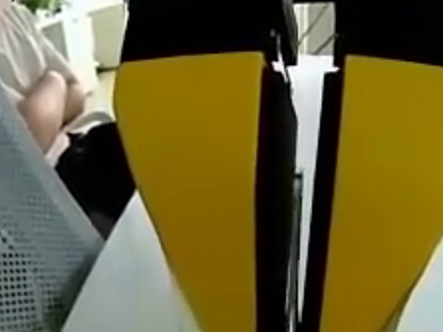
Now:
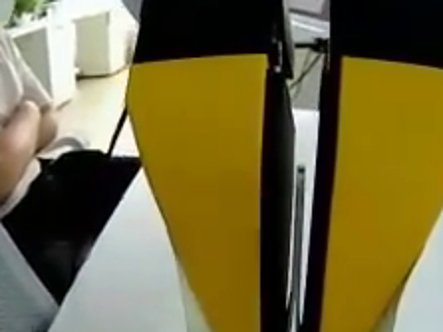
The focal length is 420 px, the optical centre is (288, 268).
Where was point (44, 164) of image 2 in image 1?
[73, 137]
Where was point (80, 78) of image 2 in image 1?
[100, 70]
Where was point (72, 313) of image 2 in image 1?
[121, 245]
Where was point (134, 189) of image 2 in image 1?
hidden
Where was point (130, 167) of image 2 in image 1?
hidden
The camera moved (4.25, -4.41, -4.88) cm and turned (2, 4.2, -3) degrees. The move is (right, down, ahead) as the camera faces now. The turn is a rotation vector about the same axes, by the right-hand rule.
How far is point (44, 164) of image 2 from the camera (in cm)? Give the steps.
Same point in image 1: (73, 137)
Lens distortion: too large to triangulate
Depth by eye ≈ 82.5 cm
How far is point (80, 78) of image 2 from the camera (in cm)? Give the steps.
Same point in image 1: (100, 70)
Lens distortion: too large to triangulate
Depth by eye ≈ 354.1 cm
